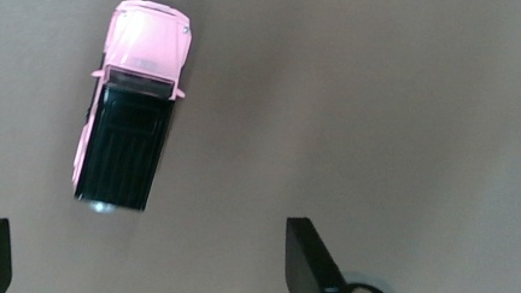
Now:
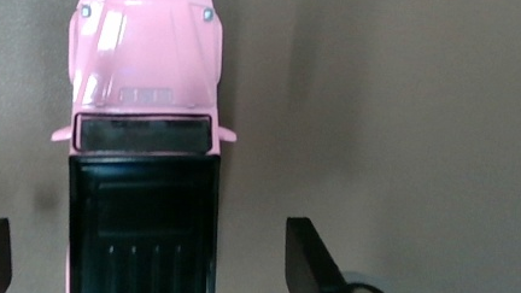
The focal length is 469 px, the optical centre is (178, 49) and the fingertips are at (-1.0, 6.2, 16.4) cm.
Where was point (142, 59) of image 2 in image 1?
[146, 45]
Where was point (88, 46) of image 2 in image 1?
[119, 32]
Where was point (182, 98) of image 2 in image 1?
[162, 69]
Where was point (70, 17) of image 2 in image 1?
[110, 11]
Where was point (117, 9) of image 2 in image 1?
[138, 16]
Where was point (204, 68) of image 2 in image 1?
[176, 57]
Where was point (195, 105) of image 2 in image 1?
[168, 75]
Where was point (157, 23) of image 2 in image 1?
[157, 29]
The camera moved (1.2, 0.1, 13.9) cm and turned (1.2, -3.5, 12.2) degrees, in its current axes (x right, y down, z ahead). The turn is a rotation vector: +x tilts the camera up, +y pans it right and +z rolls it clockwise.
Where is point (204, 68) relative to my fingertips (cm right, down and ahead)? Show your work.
Same point in image 1: (176, 57)
Lens distortion: small
With the camera's turn undone = (176, 57) rotated by (-1.2, 3.5, -12.2) degrees = (207, 64)
Shift in y = 64 - 68 = -4 px, too small to triangulate
Depth by eye ~ 14.9 cm
Right of the camera = (x - centre x) * depth / focal length = (204 - 178) * 14.9 / 469 = 0.8 cm
Down from the camera = (y - centre y) * depth / focal length = (68 - 49) * 14.9 / 469 = 0.6 cm
Offset = (right, down, depth) - fingertips = (0.8, 0.6, 14.9) - (-1.0, 6.2, 16.4) = (1.8, -5.6, -1.5) cm
Between the fingers? no
